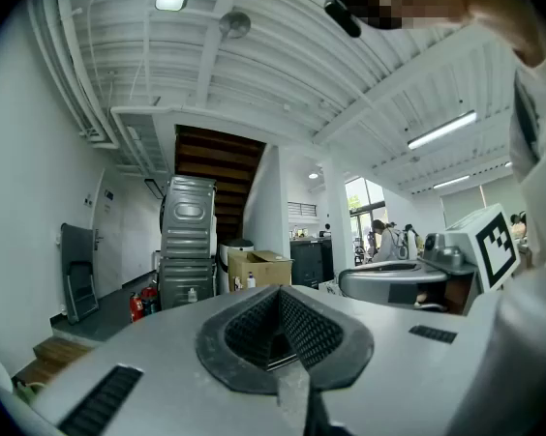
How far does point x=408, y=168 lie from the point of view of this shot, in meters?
2.69m

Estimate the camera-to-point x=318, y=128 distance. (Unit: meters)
1.86m

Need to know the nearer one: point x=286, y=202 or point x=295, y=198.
point x=286, y=202

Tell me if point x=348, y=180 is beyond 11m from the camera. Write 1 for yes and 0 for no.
0

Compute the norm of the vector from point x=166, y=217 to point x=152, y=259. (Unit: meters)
4.08m

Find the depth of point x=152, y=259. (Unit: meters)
3.81m

